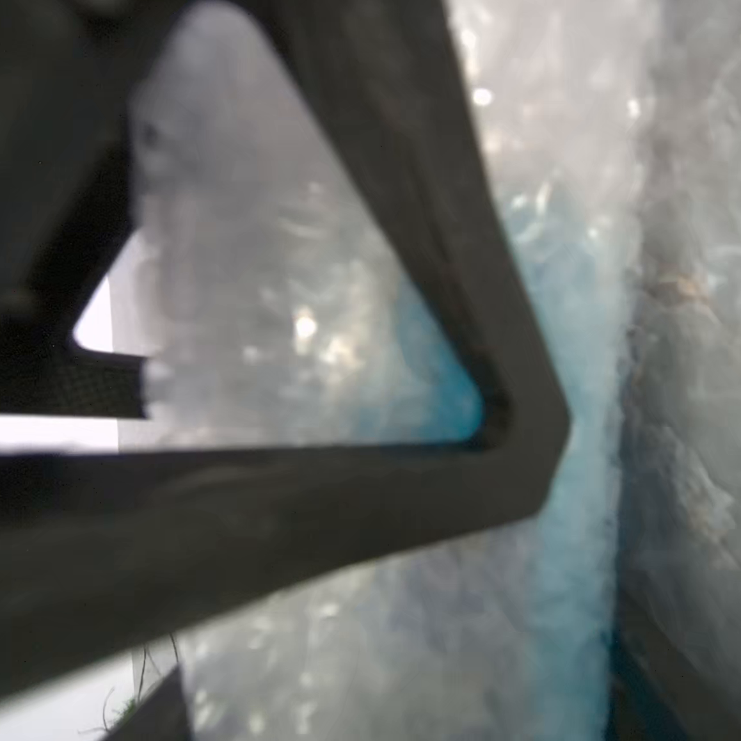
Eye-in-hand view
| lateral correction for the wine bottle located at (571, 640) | 2.6 cm to the right |
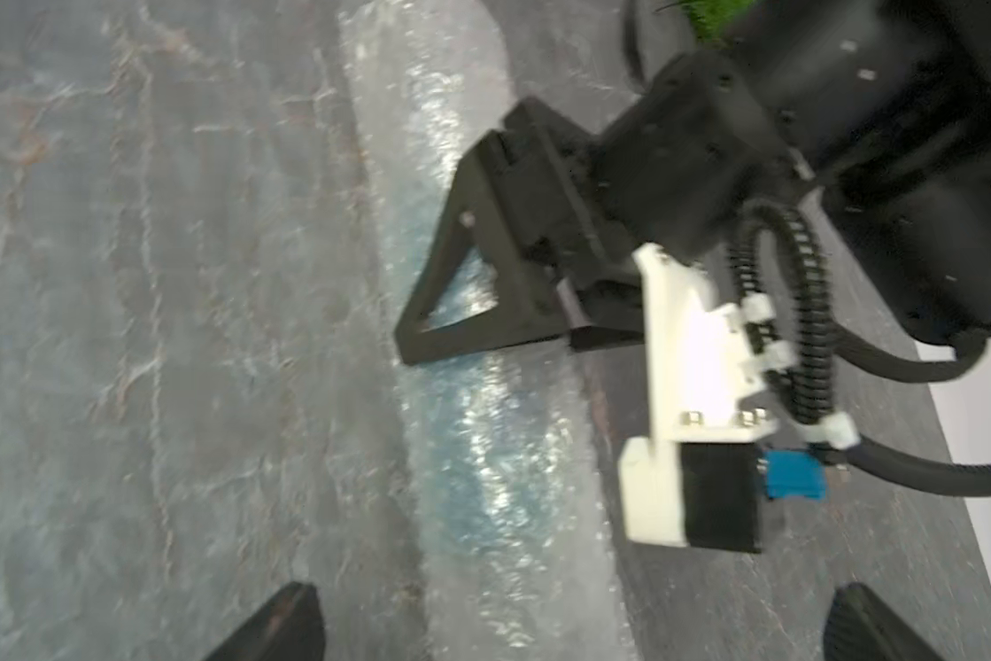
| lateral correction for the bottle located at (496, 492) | 2.6 cm to the left |
